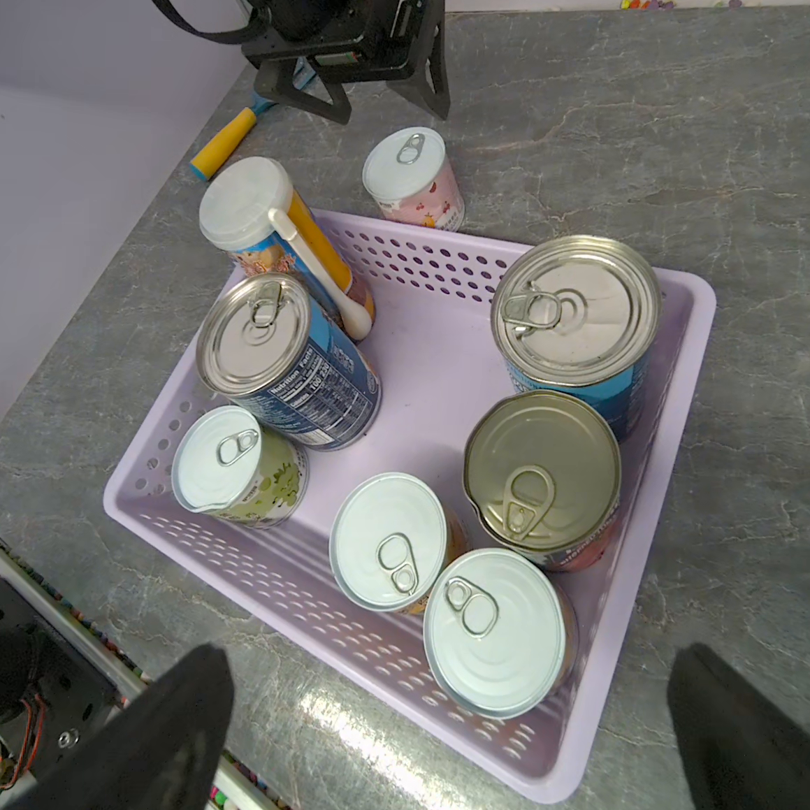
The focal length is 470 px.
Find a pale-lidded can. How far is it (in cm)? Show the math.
Position in the image: (574, 316)
Edges: (490, 315), (650, 346)
Size in the image = sqrt((650 - 490)**2 + (346 - 315)**2) = 163 px
Real size ~ 8.1 cm
Distance = focal length * real size / size in the image = 470 * 8.1 / 163 = 23.4 cm
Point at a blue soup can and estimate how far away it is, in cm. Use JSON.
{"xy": [276, 356], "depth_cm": 28.9}
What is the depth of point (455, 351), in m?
0.383
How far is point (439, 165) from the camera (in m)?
0.381
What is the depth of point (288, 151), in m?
0.545
